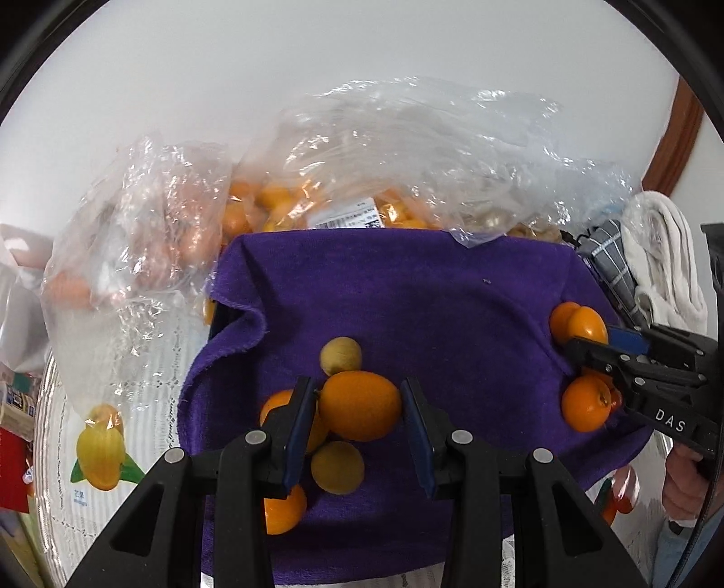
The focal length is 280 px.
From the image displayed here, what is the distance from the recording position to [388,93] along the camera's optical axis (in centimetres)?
18.7

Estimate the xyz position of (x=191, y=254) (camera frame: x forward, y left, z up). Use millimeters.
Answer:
(169, 119, 42)

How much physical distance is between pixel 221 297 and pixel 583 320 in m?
0.243

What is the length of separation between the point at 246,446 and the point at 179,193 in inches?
7.46

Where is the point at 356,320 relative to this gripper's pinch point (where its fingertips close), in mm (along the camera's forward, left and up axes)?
(59, 2, 30)

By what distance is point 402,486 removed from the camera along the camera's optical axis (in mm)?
129

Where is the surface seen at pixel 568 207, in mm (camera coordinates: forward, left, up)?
(197, -201, 103)

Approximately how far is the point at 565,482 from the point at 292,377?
0.148m

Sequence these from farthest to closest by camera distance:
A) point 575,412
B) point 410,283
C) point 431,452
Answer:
point 410,283, point 575,412, point 431,452

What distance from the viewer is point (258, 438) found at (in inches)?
2.81

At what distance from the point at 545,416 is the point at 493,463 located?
139mm

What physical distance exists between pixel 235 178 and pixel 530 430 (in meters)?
0.299

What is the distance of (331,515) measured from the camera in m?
0.116

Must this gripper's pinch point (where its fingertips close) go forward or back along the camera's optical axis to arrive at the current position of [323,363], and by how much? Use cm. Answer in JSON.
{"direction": "forward", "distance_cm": 2.3}

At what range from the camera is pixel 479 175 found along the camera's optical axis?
0.718ft

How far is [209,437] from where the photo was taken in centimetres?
10.8

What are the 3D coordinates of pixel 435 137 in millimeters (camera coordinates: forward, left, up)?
(213, -70, 164)

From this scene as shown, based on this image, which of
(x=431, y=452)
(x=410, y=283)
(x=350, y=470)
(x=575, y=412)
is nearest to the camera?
(x=431, y=452)

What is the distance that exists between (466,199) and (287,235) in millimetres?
154

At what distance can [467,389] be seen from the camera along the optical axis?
16.6 cm

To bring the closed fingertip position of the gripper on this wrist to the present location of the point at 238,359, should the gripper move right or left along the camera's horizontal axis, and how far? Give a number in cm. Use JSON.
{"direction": "left", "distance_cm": 6.8}

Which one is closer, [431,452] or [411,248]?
[431,452]

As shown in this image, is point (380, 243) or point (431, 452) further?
point (380, 243)

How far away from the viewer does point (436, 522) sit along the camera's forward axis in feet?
0.381

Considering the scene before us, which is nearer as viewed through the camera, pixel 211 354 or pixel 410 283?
pixel 211 354

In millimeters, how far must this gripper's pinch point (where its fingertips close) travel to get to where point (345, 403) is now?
29

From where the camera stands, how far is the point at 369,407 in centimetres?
10.0
